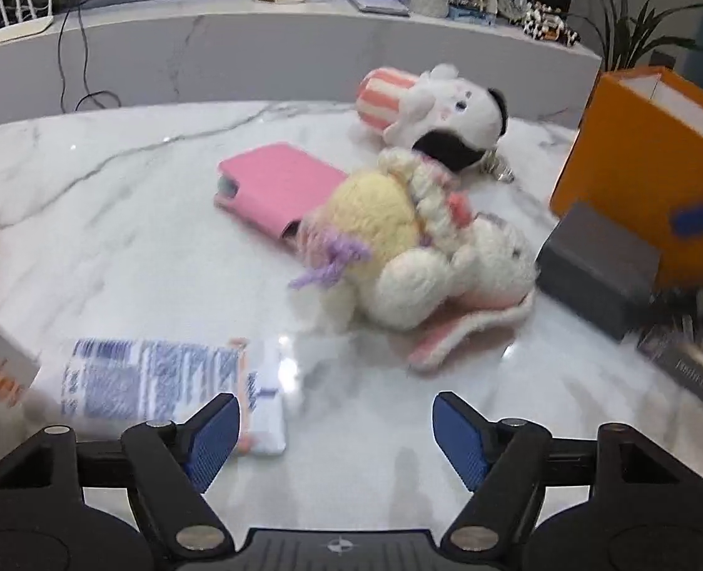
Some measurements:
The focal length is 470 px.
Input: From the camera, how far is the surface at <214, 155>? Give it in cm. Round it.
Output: 33
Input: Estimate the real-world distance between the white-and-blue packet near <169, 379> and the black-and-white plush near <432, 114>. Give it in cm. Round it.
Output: 25
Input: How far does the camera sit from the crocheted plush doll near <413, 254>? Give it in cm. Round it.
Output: 19
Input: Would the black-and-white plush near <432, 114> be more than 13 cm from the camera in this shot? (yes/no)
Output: Yes.
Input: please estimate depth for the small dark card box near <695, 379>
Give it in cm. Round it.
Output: 22
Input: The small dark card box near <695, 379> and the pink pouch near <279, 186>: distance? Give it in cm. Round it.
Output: 28
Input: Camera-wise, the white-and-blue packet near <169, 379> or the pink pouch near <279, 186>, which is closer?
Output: white-and-blue packet
